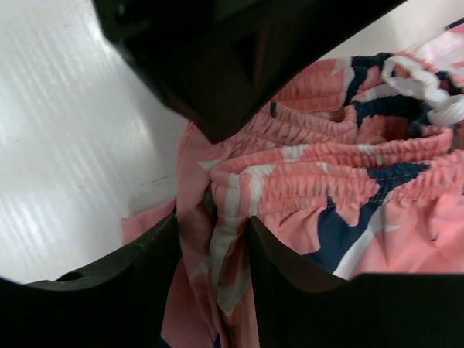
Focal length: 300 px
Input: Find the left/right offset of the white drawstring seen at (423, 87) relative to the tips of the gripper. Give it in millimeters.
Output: 96 millimetres to the right
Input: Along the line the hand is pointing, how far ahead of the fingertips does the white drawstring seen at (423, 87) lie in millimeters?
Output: 39 millimetres
